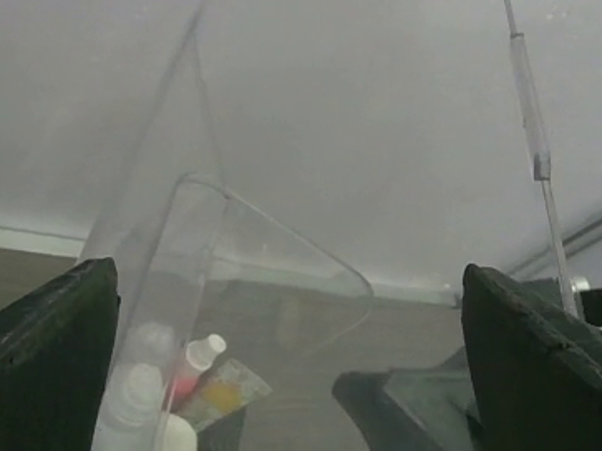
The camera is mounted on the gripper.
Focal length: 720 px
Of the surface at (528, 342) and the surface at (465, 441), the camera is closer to the surface at (528, 342).
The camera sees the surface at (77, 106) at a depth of 0.588 metres.
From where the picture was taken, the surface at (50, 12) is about 0.500 metres away.
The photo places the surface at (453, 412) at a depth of 0.350 metres.
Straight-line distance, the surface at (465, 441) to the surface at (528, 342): 0.255 metres.
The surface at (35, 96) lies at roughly 0.566 metres from the camera.
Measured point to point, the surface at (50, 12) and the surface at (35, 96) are 0.089 metres apart.
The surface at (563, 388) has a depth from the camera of 0.092 metres.
